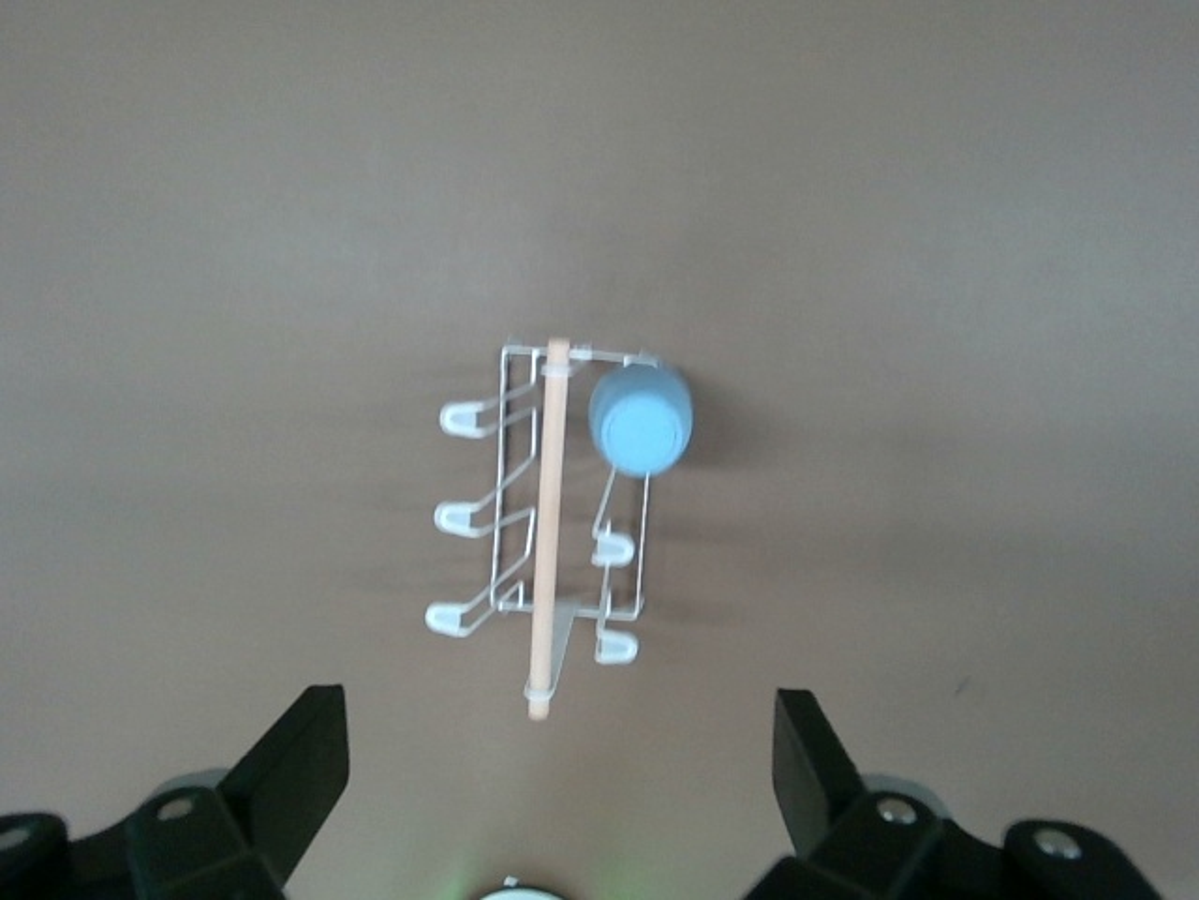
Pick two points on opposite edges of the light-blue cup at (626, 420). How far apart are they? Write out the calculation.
Physical size ~ 6.8 cm
Edges: (589, 420), (692, 420)
Apparent size = 692 - 589 = 103 px
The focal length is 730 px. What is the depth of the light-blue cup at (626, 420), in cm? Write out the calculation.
Distance = focal length * physical size / apparent size = 730 * 6.8 / 103 = 48.2 cm
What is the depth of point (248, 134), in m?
0.600
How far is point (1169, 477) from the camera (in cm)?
60.4
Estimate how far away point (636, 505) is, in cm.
63.4
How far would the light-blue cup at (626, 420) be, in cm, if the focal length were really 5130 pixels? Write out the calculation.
Distance = focal length * physical size / apparent size = 5130 * 6.8 / 103 = 338.7 cm
